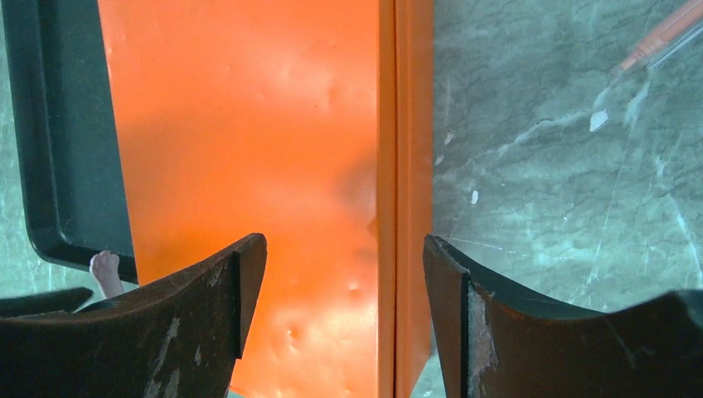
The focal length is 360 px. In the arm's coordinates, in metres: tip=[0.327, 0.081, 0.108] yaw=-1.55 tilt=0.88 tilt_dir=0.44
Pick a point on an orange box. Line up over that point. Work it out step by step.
Orange box: pixel (272, 90)
Going straight down, the gripper lands at: (372, 231)
Offset right in the picture ~ -0.057 m
Offset up in the picture ~ 0.071 m
Picture right, in the arm's axes = (cos(yaw), sin(yaw)) = (cos(-1.55), sin(-1.55)) = (0.021, -1.000)
Picture up, in the arm's axes = (-sin(yaw), cos(yaw)) = (1.000, 0.021)
Move = offset right * picture right + offset up * picture up = -0.057 * (0.021, -1.000) + 0.071 * (1.000, 0.021) = (0.070, 0.058) m
Target = tip + move = (0.327, 0.081) + (0.070, 0.058) = (0.397, 0.139) m
Length of the move = sqrt(0.070**2 + 0.058**2) = 0.091 m
Lined up before the move (within 0.02 m)? 0.091 >= 0.02, so no
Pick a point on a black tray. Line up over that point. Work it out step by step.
Black tray: pixel (60, 83)
Going straight down, the gripper lands at: (372, 231)
Offset right in the picture ~ -0.399 m
Offset up in the picture ~ 0.122 m
Picture right, in the arm's axes = (cos(yaw), sin(yaw)) = (cos(-1.55), sin(-1.55)) = (0.021, -1.000)
Picture up, in the arm's axes = (-sin(yaw), cos(yaw)) = (1.000, 0.021)
Move = offset right * picture right + offset up * picture up = -0.399 * (0.021, -1.000) + 0.122 * (1.000, 0.021) = (0.114, 0.402) m
Target = tip + move = (0.327, 0.081) + (0.114, 0.402) = (0.441, 0.483) m
Length of the move = sqrt(0.114**2 + 0.402**2) = 0.418 m
Lined up before the move (within 0.02 m)? 0.418 >= 0.02, so no
